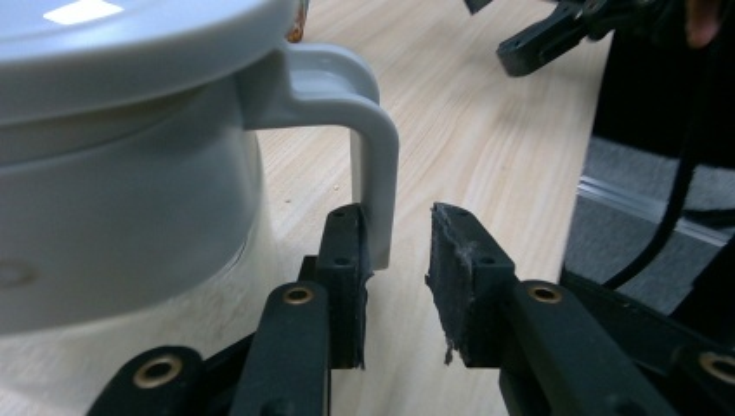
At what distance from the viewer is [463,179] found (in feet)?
0.640

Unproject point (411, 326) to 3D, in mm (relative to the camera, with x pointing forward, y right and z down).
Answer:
(141, 16, 44)

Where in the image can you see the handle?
[373,146]

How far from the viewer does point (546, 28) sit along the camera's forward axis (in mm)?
196

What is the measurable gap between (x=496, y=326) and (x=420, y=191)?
116 mm

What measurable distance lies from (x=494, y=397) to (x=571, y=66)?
26.3 cm

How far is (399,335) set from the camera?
138 mm

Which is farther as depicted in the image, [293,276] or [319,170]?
[319,170]

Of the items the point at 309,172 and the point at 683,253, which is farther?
the point at 683,253

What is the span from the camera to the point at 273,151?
7.59 inches

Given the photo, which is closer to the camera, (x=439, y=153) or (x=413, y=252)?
(x=413, y=252)

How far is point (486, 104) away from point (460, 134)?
3.9 cm

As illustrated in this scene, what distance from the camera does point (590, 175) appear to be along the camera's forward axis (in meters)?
1.129

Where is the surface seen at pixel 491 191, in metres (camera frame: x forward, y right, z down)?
(0.191, 0.063, -0.009)

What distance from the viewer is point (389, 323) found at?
0.141 metres

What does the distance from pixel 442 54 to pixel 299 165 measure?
0.159 meters

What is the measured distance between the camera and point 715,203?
107.9 cm

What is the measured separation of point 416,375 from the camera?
0.130 m
